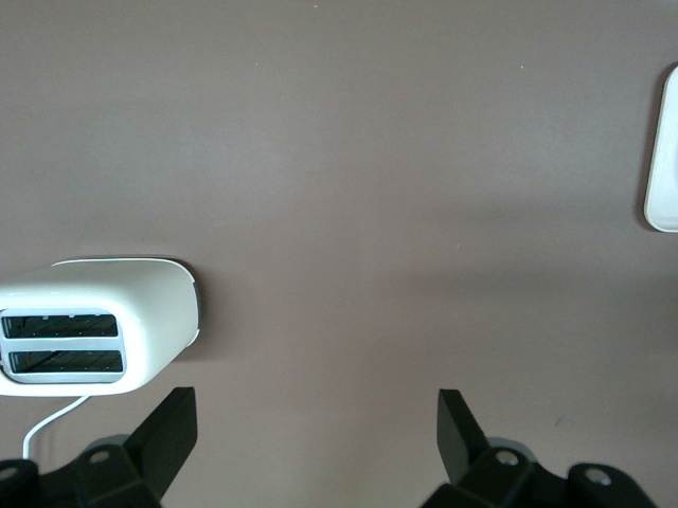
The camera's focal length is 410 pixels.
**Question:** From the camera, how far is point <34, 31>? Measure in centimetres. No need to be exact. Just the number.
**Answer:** 53

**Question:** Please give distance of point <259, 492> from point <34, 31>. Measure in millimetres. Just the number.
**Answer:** 729

